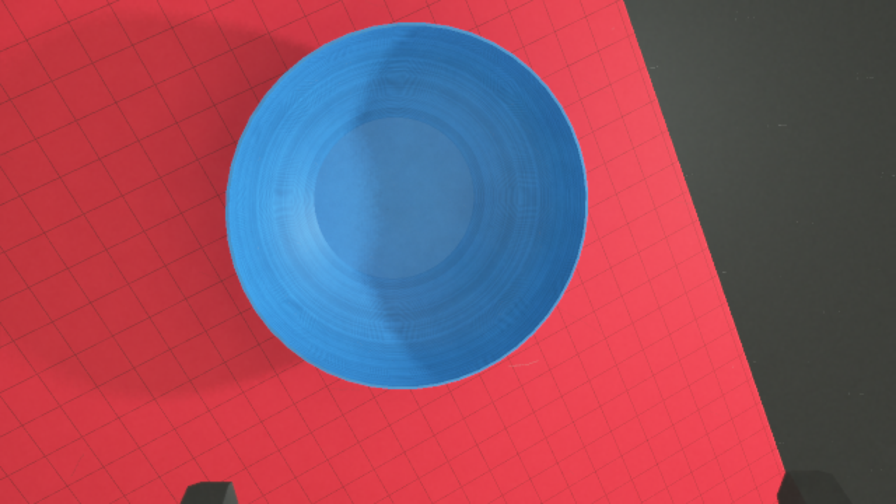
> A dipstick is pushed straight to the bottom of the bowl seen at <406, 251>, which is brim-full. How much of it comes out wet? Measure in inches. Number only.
2.9
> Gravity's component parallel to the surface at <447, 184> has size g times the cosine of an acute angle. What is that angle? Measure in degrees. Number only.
90
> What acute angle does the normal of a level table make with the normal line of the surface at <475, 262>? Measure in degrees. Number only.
38
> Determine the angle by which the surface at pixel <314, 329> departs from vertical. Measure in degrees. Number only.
30
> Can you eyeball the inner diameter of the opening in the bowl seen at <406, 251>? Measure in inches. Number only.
8.5
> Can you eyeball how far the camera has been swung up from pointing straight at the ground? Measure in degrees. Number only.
19
